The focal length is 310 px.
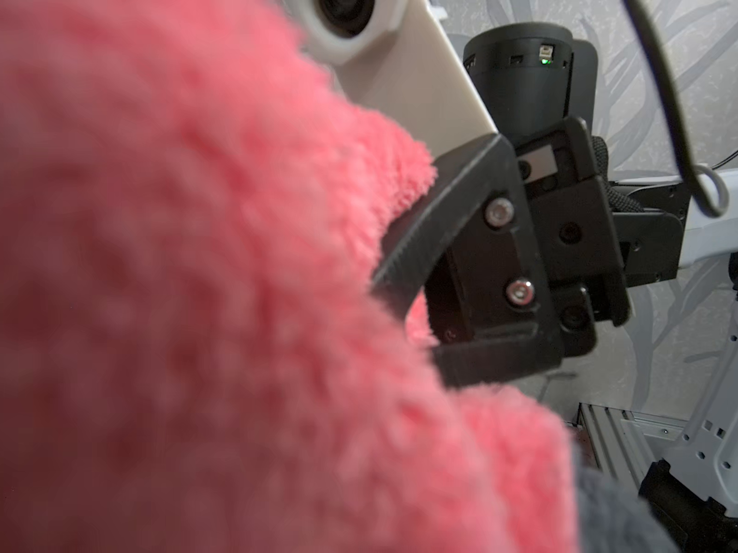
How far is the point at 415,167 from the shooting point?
0.067m

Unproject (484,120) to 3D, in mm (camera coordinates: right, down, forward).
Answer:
(36, -45, 93)

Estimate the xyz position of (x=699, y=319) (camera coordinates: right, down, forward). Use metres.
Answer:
(0.631, 0.077, 0.553)

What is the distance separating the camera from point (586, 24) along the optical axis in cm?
50.7

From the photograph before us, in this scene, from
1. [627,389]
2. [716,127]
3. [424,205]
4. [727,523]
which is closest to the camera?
[424,205]

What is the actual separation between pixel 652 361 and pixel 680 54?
1.710 feet

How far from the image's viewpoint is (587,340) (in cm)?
9.6

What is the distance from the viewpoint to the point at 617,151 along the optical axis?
1.743 feet

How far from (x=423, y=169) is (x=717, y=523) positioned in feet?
1.602

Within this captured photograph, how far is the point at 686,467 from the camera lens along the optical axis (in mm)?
319

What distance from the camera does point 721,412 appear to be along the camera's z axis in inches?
11.44

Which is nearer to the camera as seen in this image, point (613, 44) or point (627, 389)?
point (613, 44)

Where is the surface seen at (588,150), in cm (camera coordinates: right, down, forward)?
(7.1, -3.8, 9.5)

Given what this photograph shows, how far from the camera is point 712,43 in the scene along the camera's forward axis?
458 millimetres

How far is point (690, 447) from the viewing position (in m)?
0.316

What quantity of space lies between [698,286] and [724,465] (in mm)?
395

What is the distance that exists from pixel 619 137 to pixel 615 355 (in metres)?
0.407

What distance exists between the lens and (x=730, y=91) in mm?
462

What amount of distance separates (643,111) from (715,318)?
0.389m

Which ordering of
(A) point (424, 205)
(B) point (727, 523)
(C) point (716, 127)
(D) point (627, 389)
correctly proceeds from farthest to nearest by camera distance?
1. (D) point (627, 389)
2. (C) point (716, 127)
3. (B) point (727, 523)
4. (A) point (424, 205)

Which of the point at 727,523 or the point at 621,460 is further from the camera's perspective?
the point at 621,460

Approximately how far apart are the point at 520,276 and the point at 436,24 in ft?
0.243
